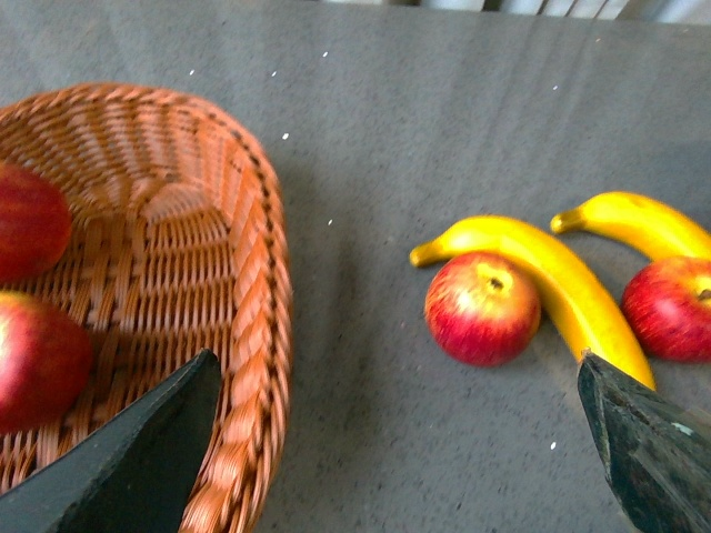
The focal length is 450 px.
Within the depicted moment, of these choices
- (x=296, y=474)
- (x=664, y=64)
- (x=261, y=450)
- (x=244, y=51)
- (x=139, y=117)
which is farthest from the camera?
(x=664, y=64)

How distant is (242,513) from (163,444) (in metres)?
0.124

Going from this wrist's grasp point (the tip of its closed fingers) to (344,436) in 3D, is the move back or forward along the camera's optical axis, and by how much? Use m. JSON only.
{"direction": "forward", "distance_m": 0.168}

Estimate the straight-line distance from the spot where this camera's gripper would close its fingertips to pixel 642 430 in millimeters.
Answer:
49

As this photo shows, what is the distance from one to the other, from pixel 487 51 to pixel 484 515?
484 millimetres

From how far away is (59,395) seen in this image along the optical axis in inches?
8.71

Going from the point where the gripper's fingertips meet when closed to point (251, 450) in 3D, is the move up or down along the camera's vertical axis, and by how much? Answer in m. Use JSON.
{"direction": "down", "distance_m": 0.056}

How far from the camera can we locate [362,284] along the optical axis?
0.329 meters

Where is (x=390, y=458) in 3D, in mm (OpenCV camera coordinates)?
(21, 111, 265)

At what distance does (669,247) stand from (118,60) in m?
0.534

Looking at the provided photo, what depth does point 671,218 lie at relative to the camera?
34.7 cm

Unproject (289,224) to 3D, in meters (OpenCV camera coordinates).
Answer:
(-0.052, -0.038, 0.352)

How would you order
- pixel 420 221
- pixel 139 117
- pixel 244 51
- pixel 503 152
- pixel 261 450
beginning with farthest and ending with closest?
pixel 244 51, pixel 503 152, pixel 420 221, pixel 139 117, pixel 261 450

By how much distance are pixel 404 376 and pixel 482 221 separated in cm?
13.1

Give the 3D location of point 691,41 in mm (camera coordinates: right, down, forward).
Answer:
(435, -300, 569)

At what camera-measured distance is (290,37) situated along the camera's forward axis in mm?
493

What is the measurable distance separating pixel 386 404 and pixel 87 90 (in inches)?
11.71

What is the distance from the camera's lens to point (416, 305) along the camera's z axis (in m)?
0.323

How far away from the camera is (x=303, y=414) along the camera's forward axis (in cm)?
27.5

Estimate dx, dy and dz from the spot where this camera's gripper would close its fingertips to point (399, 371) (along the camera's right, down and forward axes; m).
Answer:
(0.021, 0.044, 0.194)

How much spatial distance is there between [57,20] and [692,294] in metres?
0.637

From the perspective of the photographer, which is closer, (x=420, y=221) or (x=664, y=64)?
(x=420, y=221)

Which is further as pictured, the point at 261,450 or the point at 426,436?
the point at 426,436

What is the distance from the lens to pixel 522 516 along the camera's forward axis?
25.3 centimetres

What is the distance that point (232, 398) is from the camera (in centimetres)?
25.2

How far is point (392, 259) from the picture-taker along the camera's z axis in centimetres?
34.4

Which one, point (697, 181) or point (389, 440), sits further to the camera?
point (697, 181)
